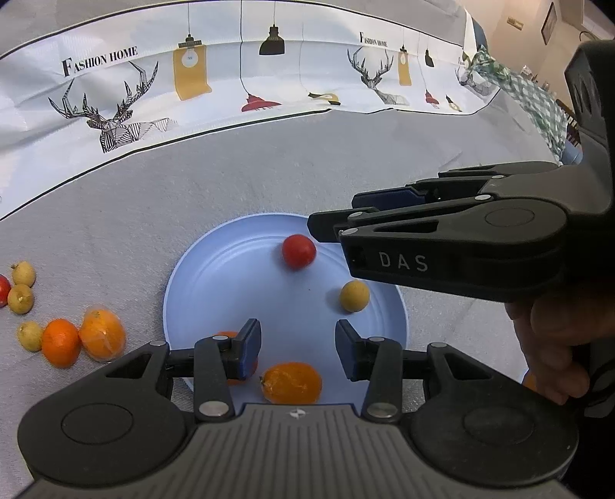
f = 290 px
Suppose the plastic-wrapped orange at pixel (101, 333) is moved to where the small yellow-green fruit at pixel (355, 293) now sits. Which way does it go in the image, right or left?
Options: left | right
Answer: right
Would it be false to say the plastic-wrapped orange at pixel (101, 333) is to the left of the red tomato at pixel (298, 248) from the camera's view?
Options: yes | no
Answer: no
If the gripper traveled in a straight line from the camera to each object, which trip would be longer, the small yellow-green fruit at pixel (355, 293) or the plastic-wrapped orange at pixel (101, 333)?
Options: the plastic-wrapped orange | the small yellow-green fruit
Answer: the small yellow-green fruit
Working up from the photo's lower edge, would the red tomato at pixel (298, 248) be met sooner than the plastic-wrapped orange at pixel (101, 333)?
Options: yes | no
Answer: no
